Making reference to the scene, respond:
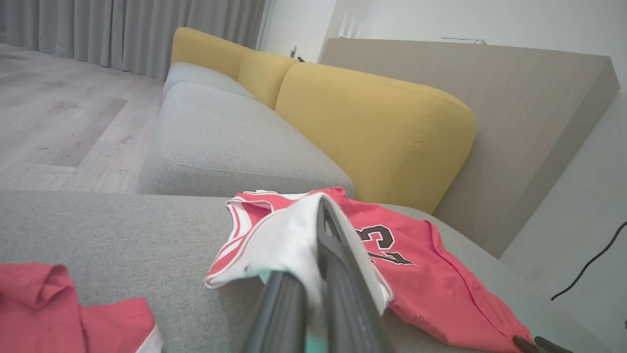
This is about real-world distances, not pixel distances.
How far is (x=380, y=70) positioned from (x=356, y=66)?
22.1 cm

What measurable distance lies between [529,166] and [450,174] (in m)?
0.212

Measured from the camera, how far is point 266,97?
163.1cm

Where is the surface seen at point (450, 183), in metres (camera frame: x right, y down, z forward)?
(0.473, -0.015, 0.827)

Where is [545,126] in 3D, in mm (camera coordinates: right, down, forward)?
(664, -174, 659)

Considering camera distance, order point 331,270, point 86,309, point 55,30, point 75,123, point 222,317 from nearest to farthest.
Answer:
1. point 331,270
2. point 86,309
3. point 222,317
4. point 75,123
5. point 55,30

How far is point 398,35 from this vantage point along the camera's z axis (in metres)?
1.480

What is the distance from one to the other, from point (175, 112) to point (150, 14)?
285.3 cm

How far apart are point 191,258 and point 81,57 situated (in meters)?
3.619

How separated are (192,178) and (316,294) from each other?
0.498 meters

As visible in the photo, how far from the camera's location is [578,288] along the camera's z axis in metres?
0.735

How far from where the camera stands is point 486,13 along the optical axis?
1.049 m

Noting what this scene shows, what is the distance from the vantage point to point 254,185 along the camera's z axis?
56.1cm

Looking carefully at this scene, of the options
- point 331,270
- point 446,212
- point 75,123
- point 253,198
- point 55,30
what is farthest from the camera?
point 55,30

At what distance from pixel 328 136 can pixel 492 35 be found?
2.848 feet

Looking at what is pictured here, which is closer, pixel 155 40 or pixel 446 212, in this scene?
pixel 446 212

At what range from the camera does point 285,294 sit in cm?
6.3

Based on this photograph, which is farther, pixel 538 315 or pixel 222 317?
pixel 538 315

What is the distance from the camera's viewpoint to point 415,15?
1.381 meters

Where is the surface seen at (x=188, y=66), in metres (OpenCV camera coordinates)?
(-1.032, -0.997, 1.939)

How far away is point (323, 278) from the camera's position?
7.4 centimetres

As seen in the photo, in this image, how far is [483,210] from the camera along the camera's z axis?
778 millimetres
